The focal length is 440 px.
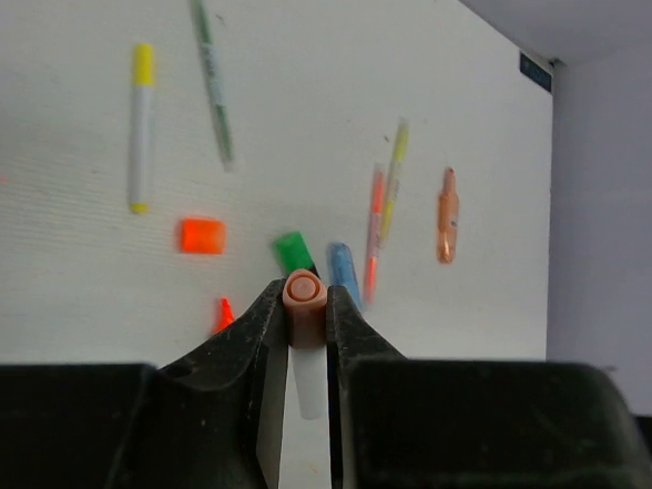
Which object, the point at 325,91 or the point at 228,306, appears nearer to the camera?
the point at 228,306

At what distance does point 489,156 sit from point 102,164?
0.488m

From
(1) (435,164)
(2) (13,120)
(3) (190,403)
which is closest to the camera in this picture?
(3) (190,403)

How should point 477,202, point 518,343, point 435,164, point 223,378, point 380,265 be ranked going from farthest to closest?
point 518,343
point 477,202
point 435,164
point 380,265
point 223,378

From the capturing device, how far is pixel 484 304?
0.585 m

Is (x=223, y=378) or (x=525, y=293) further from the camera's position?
(x=525, y=293)

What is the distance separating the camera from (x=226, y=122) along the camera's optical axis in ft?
1.172

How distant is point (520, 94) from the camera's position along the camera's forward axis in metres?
0.656

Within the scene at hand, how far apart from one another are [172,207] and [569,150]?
0.694 m

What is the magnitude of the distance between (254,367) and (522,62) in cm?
72.8

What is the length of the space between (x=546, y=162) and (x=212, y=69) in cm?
57.1

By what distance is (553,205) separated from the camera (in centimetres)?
74.8

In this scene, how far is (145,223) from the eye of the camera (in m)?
0.318

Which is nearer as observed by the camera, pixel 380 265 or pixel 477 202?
pixel 380 265

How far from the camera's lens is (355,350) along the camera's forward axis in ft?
0.289

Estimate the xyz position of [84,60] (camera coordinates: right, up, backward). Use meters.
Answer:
(-0.165, 0.126, -0.295)

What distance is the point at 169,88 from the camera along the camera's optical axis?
1.082 feet

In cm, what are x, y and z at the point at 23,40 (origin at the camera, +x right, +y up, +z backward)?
(-19.3, 13.0, -27.4)

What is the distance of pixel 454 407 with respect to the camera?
0.032m

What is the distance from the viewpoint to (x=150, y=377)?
0.134 feet

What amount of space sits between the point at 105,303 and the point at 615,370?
28.31 inches

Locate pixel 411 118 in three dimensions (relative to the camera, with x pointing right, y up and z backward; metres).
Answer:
(0.099, 0.146, -0.501)

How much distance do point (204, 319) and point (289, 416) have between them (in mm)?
124
